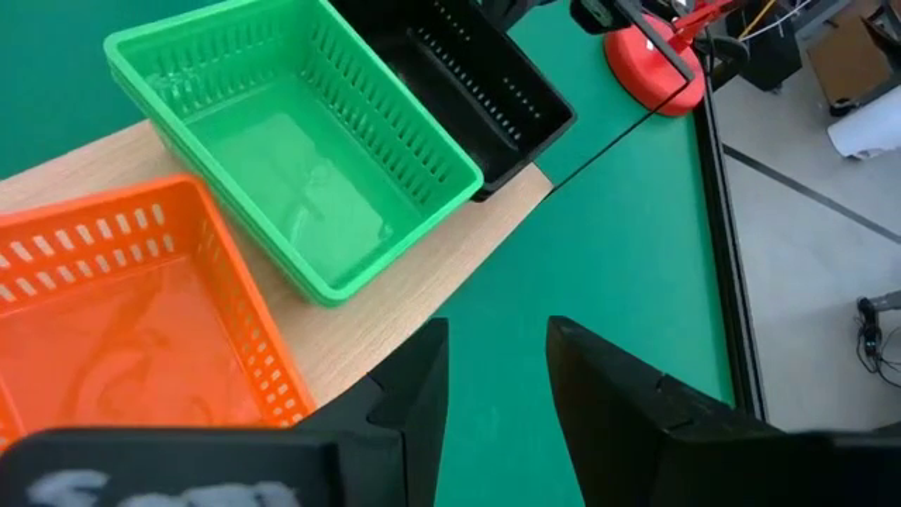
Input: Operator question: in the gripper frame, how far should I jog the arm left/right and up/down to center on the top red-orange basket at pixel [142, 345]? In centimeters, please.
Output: 16.2 cm to the left, 6.3 cm down
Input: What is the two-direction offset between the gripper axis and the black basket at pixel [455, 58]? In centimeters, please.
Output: 1.0 cm to the left, 7.7 cm up
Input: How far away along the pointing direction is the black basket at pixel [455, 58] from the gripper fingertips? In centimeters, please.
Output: 31.2 cm
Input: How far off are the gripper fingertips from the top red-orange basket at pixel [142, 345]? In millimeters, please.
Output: 198 mm
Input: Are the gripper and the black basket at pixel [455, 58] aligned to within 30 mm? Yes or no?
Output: No
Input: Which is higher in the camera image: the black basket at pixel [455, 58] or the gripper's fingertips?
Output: The black basket at pixel [455, 58]
